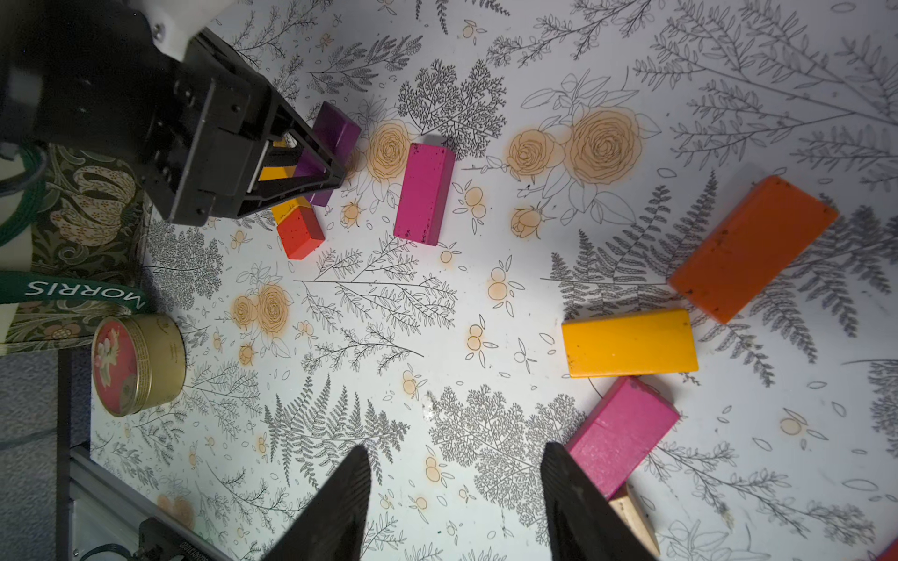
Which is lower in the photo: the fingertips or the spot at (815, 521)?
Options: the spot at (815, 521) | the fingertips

the spot at (815, 521)

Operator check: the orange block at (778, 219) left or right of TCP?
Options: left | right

right

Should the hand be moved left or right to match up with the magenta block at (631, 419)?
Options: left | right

right

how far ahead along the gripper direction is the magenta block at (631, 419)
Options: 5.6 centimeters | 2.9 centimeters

5.6 centimeters

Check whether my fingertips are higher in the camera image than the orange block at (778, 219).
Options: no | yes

no

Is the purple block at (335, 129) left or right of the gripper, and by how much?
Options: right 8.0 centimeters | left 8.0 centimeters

left 8.0 centimeters

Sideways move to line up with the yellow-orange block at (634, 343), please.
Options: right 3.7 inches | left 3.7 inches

right 3.7 inches

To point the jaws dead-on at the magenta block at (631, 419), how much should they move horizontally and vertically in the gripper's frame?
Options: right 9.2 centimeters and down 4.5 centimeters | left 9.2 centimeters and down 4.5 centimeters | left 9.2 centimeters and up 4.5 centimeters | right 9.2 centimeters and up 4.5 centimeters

right 9.2 centimeters and down 4.5 centimeters

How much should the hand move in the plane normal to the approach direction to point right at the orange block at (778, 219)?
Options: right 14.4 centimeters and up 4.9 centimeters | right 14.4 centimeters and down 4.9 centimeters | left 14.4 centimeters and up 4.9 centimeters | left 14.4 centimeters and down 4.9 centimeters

right 14.4 centimeters and up 4.9 centimeters

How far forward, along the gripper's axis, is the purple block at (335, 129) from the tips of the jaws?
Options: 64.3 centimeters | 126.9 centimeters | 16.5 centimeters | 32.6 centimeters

16.5 centimeters

